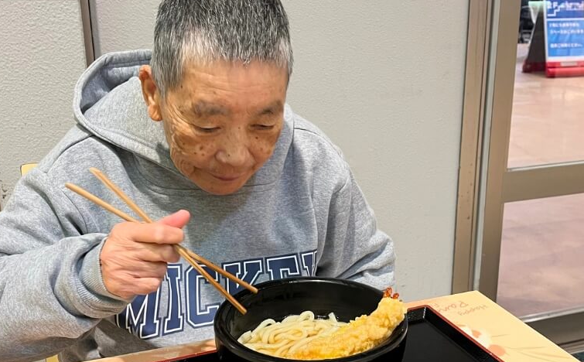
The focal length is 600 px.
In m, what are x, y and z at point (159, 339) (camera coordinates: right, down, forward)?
(-0.26, 0.31, 1.15)

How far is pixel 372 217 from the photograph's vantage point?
55.2 inches

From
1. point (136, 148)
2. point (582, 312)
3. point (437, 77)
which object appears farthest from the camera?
point (582, 312)

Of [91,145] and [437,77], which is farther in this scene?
[437,77]

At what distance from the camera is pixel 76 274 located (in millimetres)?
891

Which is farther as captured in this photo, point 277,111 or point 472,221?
point 472,221

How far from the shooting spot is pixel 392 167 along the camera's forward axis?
2281 mm

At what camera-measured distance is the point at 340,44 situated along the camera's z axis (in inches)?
82.0

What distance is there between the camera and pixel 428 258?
244cm

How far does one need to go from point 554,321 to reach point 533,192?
0.63 meters

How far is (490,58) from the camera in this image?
2.26 meters

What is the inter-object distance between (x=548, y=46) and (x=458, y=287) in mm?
1045

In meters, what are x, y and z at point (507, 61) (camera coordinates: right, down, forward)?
(0.79, -0.44, 2.26)

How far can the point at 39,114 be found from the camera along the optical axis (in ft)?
5.62

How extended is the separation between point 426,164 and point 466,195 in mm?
221

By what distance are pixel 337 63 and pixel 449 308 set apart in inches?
45.6

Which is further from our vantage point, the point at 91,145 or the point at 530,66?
the point at 530,66

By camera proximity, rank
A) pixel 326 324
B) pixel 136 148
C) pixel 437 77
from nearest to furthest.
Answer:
pixel 326 324 → pixel 136 148 → pixel 437 77

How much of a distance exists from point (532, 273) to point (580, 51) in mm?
1026

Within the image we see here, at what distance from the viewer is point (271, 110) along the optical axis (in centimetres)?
98

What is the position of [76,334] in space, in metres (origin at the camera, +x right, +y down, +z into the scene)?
(-0.34, 0.24, 0.94)

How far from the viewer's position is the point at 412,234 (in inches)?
93.5

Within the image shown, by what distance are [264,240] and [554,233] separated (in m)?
2.14
